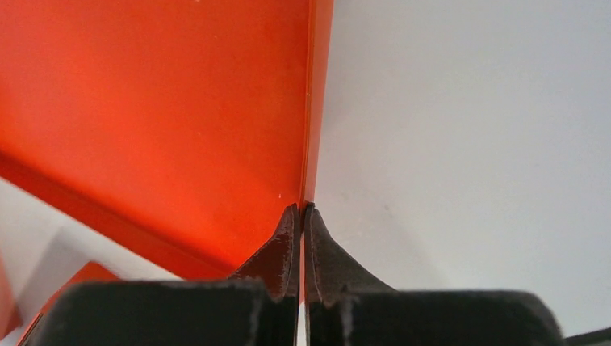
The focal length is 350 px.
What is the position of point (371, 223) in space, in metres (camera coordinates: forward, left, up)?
(0.255, -0.048, -0.037)

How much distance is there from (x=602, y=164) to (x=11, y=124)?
42.7 cm

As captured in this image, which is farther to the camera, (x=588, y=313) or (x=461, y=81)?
(x=588, y=313)

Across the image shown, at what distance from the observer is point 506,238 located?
9.35 inches

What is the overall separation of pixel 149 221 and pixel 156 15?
15.8 centimetres

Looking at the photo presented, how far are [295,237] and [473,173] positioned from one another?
0.159 m

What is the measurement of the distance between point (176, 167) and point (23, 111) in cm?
14.5

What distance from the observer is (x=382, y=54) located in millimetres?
196

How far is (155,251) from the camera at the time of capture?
279mm

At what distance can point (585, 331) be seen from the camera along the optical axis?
0.866 ft

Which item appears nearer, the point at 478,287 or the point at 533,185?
the point at 533,185

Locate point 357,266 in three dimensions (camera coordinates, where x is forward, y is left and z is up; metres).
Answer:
(0.085, -0.013, -0.023)

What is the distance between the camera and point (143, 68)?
21.3cm

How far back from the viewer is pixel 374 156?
0.228 metres

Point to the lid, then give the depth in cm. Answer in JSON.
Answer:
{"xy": [138, 93], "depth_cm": 22.3}

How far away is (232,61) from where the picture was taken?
189 millimetres

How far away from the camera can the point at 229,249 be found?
256 millimetres
